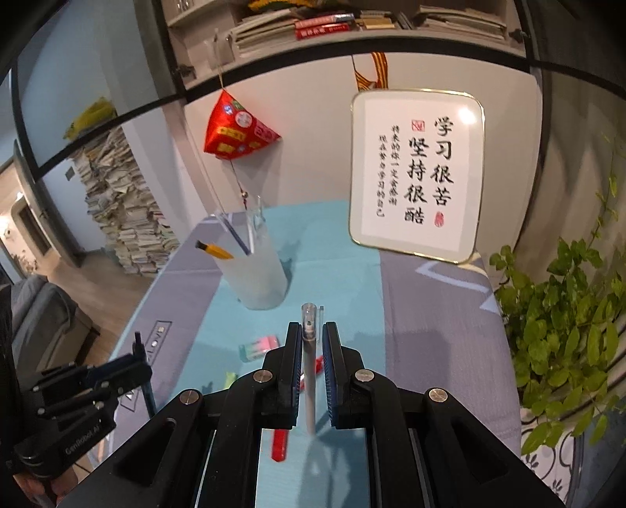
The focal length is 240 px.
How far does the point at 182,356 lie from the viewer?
0.921ft

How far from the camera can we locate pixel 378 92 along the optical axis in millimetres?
269

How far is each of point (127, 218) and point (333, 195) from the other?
1133 mm

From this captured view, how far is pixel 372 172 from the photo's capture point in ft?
1.048

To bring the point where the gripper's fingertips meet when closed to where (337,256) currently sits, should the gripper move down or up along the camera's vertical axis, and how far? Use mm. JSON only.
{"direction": "up", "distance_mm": 53}

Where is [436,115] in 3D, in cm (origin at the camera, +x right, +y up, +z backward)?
(16.6, 20.2, -24.3)

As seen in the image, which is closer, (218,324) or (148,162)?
(218,324)

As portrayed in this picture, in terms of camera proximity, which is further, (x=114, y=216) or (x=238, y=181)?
(x=114, y=216)

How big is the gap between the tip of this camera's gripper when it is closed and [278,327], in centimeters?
17.2

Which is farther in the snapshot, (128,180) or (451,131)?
(128,180)

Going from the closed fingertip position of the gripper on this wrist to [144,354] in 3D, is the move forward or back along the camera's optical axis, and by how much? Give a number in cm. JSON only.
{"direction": "forward", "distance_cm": 3.1}

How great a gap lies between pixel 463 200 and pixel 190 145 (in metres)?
0.762

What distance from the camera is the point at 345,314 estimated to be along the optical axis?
0.285 metres

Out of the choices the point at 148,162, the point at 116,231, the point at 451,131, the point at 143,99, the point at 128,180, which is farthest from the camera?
the point at 116,231

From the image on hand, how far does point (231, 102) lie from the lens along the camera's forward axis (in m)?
0.483

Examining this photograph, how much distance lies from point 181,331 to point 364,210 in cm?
32.8

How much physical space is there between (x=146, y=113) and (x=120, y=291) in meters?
1.384

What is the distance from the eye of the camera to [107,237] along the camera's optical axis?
1.209m

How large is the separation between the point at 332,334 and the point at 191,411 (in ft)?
0.223

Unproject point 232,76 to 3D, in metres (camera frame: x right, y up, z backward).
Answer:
(-0.219, 0.528, -0.487)

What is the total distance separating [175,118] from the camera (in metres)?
0.548

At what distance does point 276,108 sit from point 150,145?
1.436ft

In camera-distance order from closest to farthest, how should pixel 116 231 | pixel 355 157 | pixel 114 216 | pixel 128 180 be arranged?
pixel 355 157, pixel 128 180, pixel 114 216, pixel 116 231

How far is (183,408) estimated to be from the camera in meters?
0.057

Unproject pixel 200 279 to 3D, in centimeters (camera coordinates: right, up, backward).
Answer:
(-19.5, -2.2, -39.3)

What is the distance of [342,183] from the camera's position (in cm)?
65.9

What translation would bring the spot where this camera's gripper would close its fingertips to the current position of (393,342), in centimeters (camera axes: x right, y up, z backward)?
(8.8, -4.6, -11.5)
